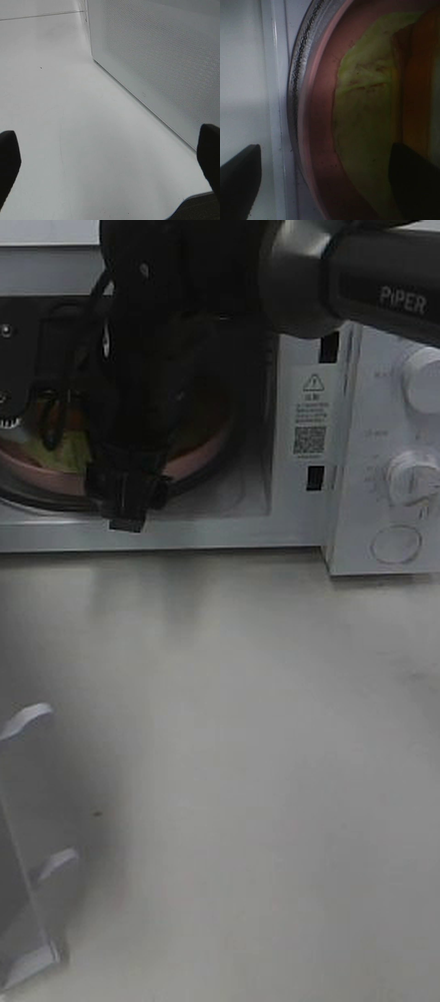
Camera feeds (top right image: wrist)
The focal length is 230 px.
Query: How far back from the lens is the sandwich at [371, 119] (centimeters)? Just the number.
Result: 15.8
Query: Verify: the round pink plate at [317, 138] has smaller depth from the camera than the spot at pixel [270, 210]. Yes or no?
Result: yes
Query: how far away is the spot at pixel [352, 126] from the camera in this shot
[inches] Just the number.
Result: 6.2
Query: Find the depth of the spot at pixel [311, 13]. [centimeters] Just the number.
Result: 14.5
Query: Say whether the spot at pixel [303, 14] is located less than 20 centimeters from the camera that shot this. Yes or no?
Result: yes
